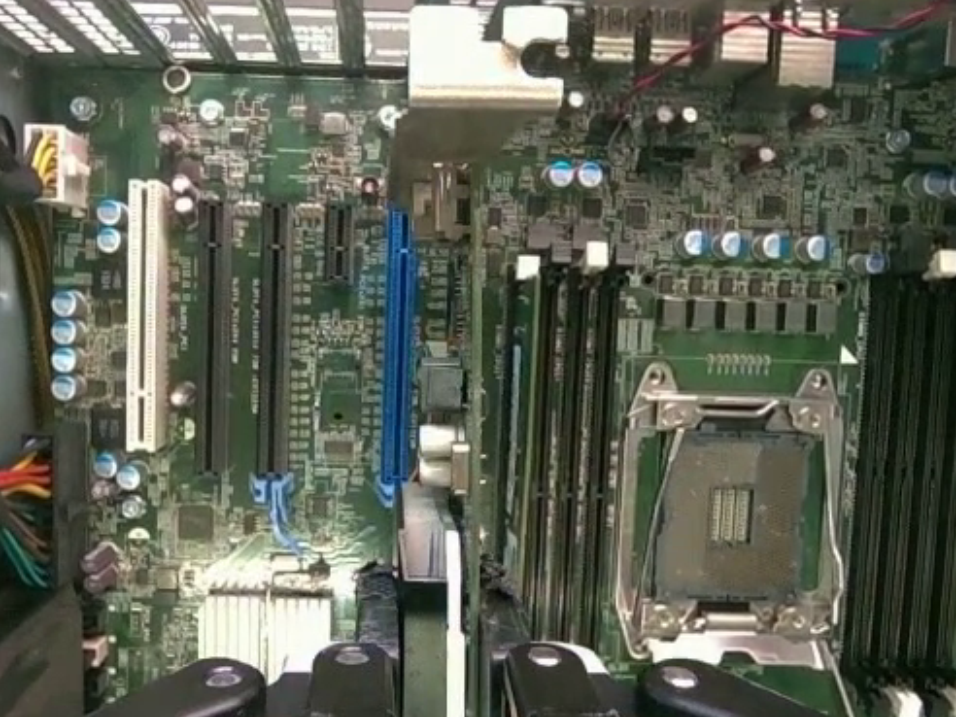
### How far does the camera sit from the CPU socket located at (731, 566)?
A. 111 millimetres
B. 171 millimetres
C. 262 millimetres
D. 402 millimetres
C

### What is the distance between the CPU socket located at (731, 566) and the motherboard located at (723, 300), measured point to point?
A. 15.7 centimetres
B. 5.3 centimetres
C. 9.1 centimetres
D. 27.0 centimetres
C

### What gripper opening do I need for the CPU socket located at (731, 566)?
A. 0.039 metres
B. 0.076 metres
B

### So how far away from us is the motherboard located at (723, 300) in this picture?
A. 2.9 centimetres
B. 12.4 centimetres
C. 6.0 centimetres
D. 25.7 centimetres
D

